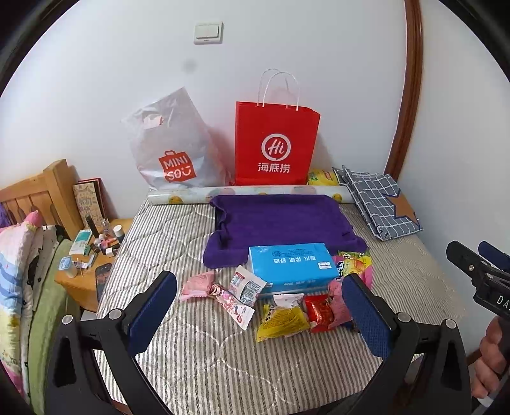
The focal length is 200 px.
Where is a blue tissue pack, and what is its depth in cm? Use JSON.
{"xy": [305, 268], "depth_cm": 32.6}
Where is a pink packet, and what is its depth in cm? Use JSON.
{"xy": [199, 284], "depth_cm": 31.4}
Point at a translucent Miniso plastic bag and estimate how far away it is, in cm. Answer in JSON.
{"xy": [174, 152], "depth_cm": 45.5}
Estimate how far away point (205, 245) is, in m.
0.429
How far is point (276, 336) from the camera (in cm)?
26.0
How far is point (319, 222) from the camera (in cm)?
51.6
